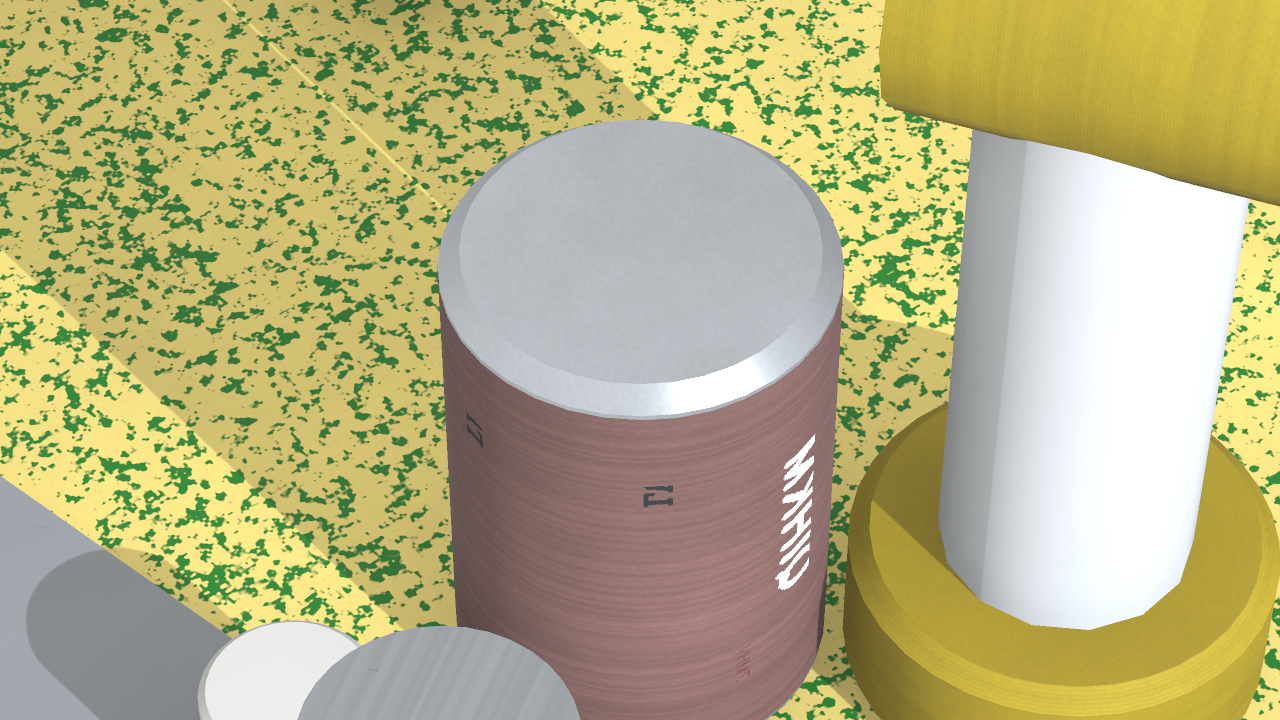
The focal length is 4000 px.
From where the picture was taken, the can at x=644, y=416 is about 0.70m away.
In this image, the depth of the point at x=389, y=512 is roughly 0.83m.
The z-distance from the camera to the point at x=747, y=210 is 0.73m.
Between the point at x=293, y=521 and the point at x=679, y=398, the distance is 0.15m.
The nearer to the camera, of the point at x=1259, y=211 and the point at x=679, y=398, is the point at x=679, y=398.
The camera is separated from the point at x=293, y=521 by 0.82m.
